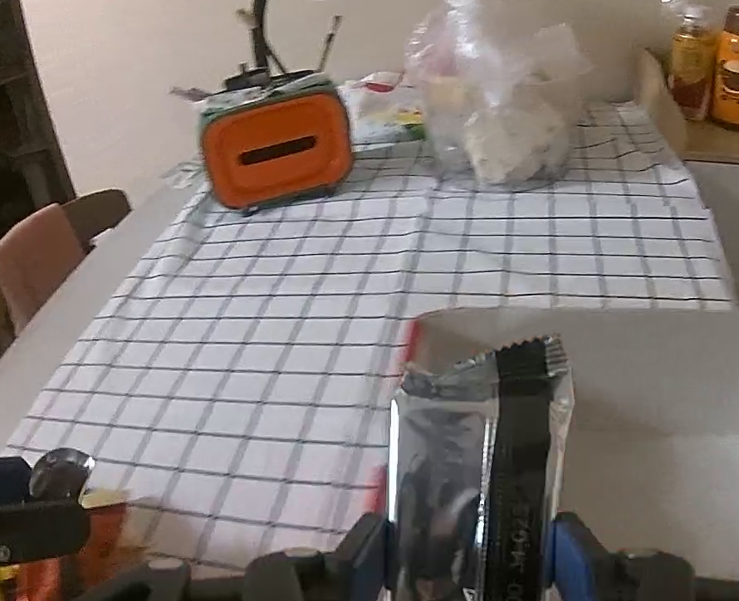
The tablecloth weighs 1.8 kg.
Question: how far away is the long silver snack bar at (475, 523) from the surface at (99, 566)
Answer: ~0.311 m

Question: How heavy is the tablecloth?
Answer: 1.8 kg

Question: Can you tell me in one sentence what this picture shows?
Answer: A gripper holds a shiny silver and black wrapped packet near an open box on a table with a checked cloth, with an orange object, a clear plastic bag and some bottles further back.

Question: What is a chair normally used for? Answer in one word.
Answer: Sitting

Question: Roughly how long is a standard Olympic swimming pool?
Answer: 50 metres

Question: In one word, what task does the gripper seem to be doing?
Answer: Packing

